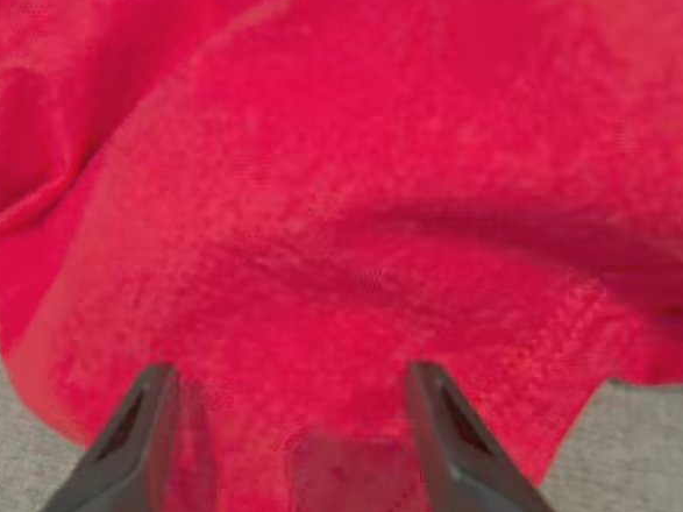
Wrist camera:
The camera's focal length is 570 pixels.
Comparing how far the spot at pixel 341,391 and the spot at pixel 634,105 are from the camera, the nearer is the spot at pixel 634,105.
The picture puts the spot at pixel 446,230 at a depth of 10 cm.
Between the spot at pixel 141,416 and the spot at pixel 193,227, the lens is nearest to the spot at pixel 141,416.
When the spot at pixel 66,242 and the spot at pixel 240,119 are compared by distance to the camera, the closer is the spot at pixel 240,119.
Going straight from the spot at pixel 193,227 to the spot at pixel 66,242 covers 4 cm.
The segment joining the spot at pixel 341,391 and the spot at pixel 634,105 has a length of 7 cm.
